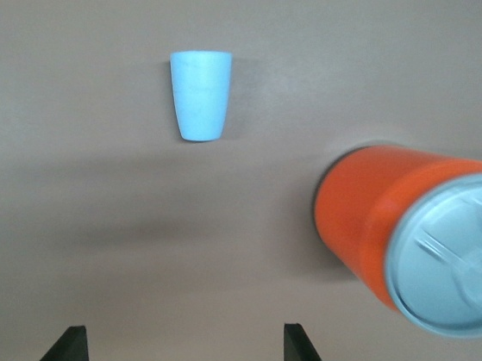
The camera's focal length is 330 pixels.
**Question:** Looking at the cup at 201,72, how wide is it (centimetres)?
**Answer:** ~6.9 centimetres

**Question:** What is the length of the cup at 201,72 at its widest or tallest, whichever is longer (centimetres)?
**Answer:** ~10.8 centimetres

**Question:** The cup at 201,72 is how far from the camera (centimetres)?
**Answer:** ~38.8 centimetres

